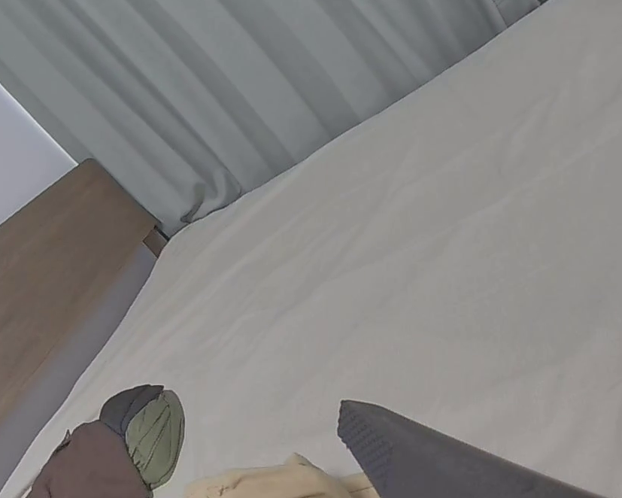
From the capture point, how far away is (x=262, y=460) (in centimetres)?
45.0

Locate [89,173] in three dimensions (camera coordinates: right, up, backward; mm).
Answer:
(-822, 285, -1291)

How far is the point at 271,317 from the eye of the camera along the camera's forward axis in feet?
2.245

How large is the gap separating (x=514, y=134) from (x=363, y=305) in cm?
38.2

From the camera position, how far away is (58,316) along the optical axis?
989 mm

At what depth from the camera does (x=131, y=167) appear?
4.332ft

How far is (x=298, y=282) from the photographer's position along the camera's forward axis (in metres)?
0.721

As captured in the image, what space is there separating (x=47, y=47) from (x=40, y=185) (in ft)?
1.706

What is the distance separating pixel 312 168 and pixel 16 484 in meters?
1.115

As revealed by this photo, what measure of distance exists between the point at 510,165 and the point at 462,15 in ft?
2.246

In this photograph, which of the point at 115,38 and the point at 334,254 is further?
the point at 115,38

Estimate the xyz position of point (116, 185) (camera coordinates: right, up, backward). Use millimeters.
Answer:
(-745, 247, -1382)

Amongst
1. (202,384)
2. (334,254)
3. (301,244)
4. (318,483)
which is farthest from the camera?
(301,244)

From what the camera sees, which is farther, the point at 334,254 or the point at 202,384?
the point at 334,254

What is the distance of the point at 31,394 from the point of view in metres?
0.839

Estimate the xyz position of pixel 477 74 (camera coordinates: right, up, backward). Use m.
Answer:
(0.421, 0.392, -0.908)

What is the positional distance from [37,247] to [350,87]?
109.4cm

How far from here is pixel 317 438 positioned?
1.440 feet

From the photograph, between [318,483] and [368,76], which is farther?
[368,76]

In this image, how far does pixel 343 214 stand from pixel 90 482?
2.194ft

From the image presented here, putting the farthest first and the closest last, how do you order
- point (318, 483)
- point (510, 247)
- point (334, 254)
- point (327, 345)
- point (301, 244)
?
point (301, 244) → point (334, 254) → point (327, 345) → point (510, 247) → point (318, 483)

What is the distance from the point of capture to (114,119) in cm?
122.6

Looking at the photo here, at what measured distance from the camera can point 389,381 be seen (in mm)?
448
